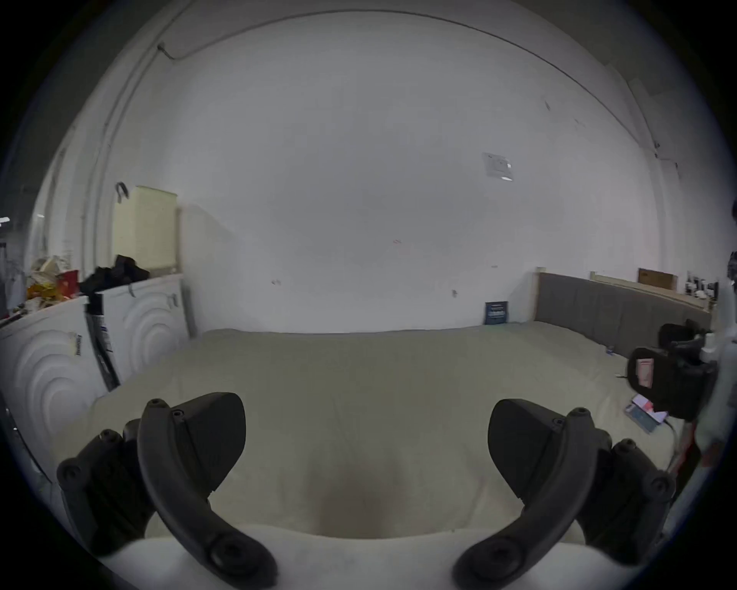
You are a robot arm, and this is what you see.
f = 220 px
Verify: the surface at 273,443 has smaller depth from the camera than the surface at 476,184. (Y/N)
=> Y
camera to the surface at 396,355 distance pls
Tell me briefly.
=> Approximately 32.4 in.
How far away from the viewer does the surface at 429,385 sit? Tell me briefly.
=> Roughly 23.8 in.
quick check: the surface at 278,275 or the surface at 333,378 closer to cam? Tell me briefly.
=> The surface at 333,378, by the look of it.
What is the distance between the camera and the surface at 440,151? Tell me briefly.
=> The depth is 39.8 in.
